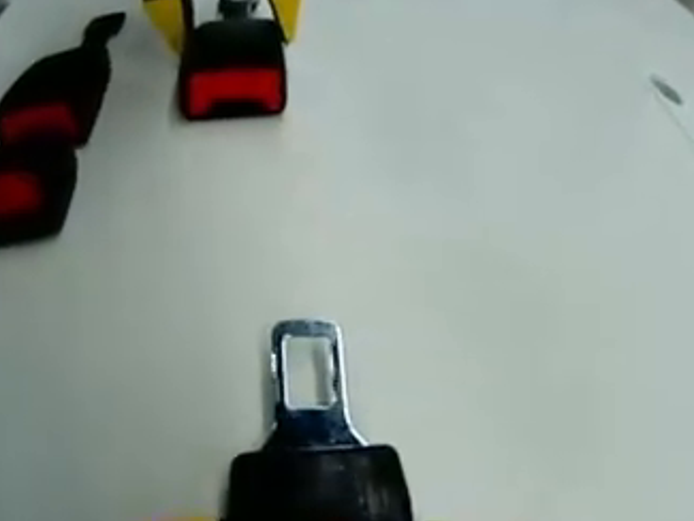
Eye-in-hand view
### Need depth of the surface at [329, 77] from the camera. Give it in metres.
Roughly 0.244m.

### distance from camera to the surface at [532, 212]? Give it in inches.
Close to 8.2in.

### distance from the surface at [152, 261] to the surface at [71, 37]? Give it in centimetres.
Around 22.8cm, point to point.

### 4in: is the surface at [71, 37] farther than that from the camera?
yep

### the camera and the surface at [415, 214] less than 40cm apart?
yep

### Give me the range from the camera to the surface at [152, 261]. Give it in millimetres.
That's 165mm.

